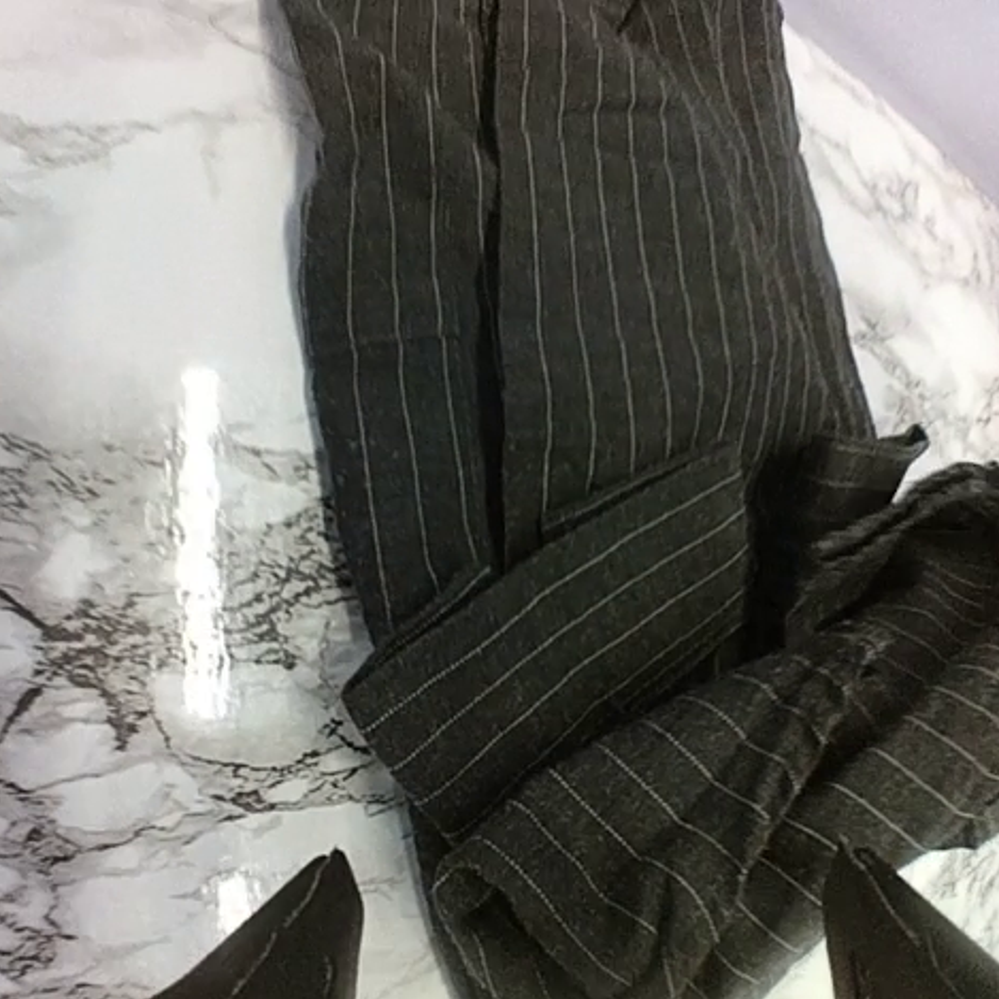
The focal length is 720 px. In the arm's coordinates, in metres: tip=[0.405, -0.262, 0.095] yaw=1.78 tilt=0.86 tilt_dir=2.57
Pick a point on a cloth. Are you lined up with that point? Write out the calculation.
Cloth: at (674, 659)
Where the gripper would land if it went straight down: (370, 789)
Offset right in the picture ≈ 0.072 m
Offset up in the picture ≈ 0.030 m
Picture right, in the arm's axes = (cos(yaw), sin(yaw)) = (cos(1.78), sin(1.78)) = (-0.208, 0.978)
Picture up, in the arm's axes = (-sin(yaw), cos(yaw)) = (-0.978, -0.208)
Move = offset right * picture right + offset up * picture up = 0.072 * (-0.208, 0.978) + 0.030 * (-0.978, -0.208) = (-0.044, 0.064) m
Target = tip + move = (0.405, -0.262) + (-0.044, 0.064) = (0.361, -0.198) m
Length of the move = sqrt((-0.044)^2 + 0.064^2) = 0.078 m
Lined up (within 0.02 m)? 0.078 >= 0.02, so no
